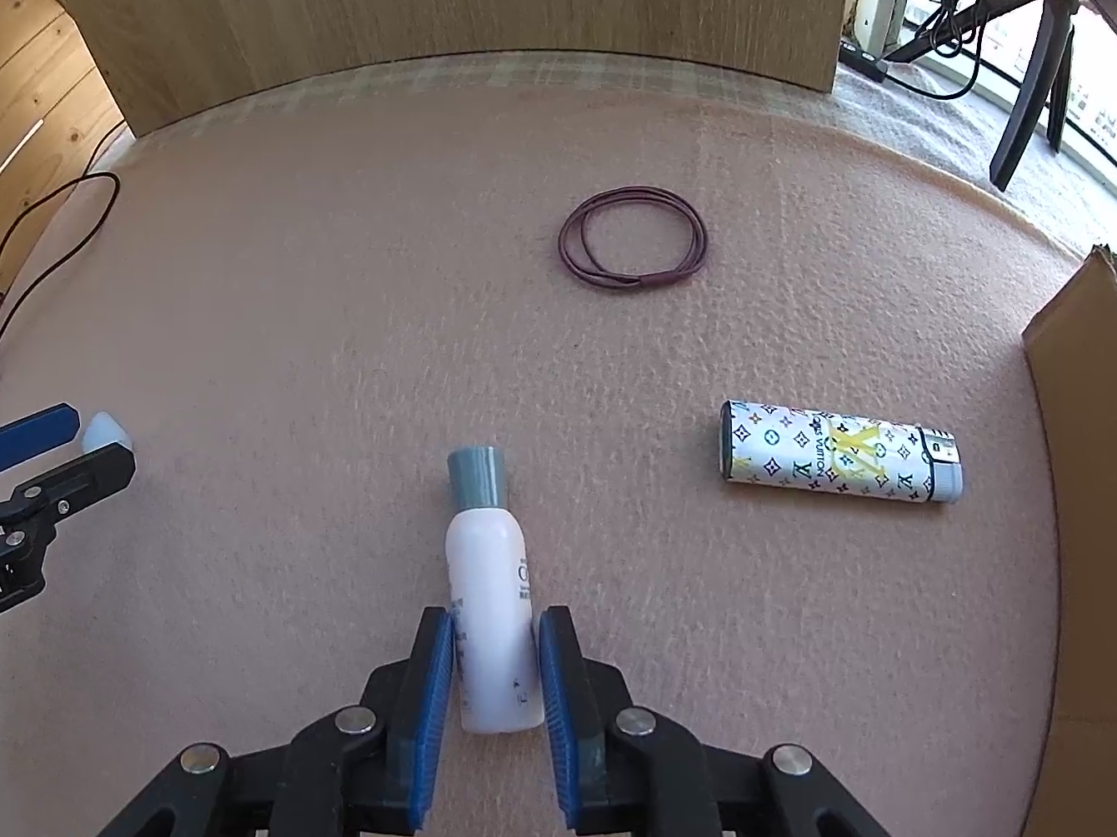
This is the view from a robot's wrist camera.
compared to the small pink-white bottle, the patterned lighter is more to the right in this shot.
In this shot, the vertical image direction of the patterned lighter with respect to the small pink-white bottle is up.
